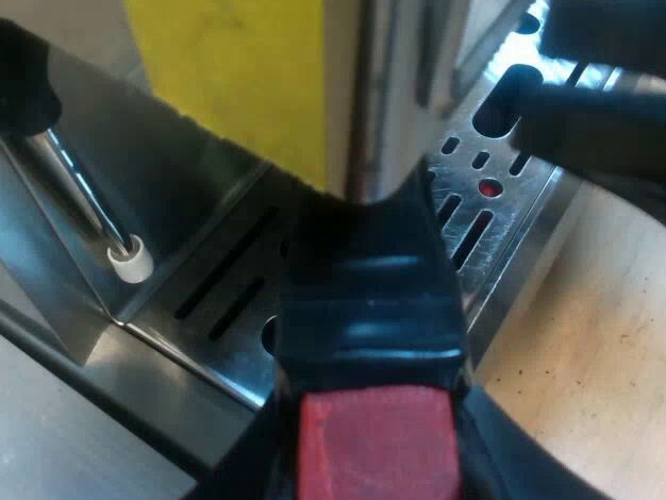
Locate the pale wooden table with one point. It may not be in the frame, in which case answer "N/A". x=587, y=345
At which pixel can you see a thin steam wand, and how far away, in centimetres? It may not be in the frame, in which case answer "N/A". x=87, y=202, 20.1 cm
